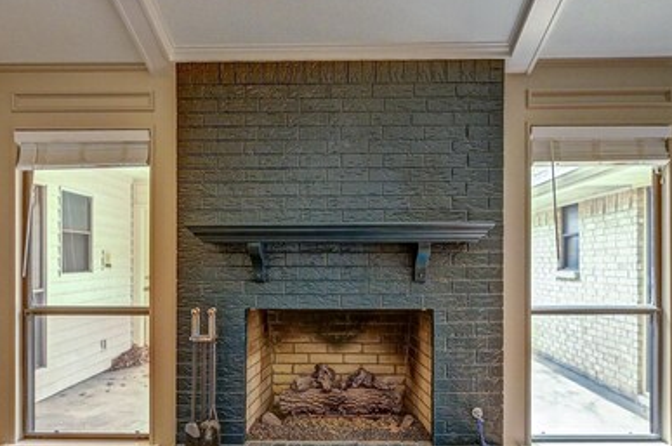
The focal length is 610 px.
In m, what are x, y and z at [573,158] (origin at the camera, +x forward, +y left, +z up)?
(3.49, -1.29, 0.35)

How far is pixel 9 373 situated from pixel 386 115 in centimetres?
253

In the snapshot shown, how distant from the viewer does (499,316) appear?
3.34 metres

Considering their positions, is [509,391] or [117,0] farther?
[509,391]

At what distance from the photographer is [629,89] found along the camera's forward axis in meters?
3.51

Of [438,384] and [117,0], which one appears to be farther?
[438,384]

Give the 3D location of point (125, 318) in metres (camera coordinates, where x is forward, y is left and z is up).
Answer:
(3.36, 1.21, -0.55)

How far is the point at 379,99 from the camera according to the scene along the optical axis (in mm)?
3300

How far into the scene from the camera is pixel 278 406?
11.9 feet

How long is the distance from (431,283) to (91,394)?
203 centimetres

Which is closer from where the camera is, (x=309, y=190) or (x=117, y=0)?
(x=117, y=0)

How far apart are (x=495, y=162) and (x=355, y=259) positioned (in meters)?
0.90

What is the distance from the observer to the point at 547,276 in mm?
3571

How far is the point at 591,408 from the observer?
3.61 metres

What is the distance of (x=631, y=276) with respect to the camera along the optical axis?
363cm

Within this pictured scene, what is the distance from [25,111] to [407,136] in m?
2.13

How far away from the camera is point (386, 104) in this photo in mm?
3302

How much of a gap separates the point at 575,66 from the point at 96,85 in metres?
2.66

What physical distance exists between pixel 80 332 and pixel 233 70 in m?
1.73

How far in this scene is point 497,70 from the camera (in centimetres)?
335

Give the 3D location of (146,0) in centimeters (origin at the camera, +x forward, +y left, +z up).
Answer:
(276, 88, 103)
